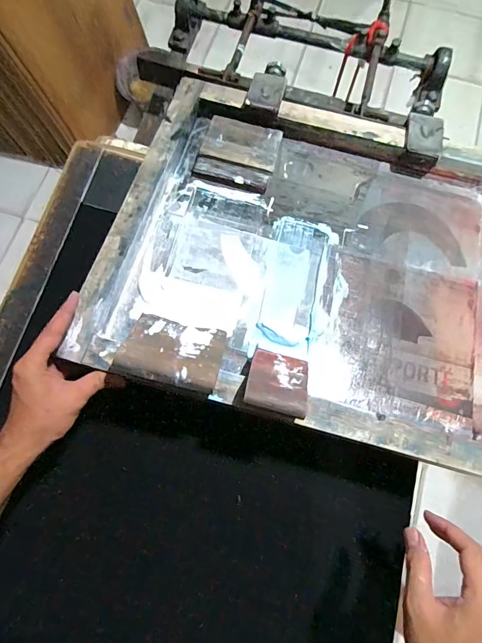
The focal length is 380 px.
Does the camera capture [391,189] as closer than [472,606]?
No

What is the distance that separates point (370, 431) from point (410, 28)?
2.09 metres

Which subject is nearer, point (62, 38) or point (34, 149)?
point (62, 38)

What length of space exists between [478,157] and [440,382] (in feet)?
1.13

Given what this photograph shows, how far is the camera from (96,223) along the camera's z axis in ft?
1.92

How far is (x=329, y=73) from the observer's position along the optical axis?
1604mm

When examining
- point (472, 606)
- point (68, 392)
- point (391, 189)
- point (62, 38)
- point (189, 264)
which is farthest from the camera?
point (62, 38)

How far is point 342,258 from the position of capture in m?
0.53

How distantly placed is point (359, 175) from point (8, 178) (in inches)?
58.36

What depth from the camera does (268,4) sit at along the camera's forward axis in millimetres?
665

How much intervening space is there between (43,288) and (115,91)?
1.24 m

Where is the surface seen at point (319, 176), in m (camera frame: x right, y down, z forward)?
(0.120, -0.220, 0.572)

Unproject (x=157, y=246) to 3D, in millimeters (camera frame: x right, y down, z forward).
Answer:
(-114, -101, 512)

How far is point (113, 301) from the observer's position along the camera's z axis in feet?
1.50

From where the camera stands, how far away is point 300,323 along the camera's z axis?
0.49 m

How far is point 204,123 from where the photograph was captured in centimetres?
59.8

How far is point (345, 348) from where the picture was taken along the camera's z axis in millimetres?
480

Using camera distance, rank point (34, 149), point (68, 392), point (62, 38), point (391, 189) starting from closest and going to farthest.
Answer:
point (68, 392)
point (391, 189)
point (62, 38)
point (34, 149)

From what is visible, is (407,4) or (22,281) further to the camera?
(407,4)

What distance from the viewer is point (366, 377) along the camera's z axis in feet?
1.54

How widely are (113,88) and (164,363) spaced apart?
1447mm

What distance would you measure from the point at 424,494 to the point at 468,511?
148 millimetres

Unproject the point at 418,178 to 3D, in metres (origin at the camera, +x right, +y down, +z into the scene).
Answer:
(0.272, -0.219, 0.578)
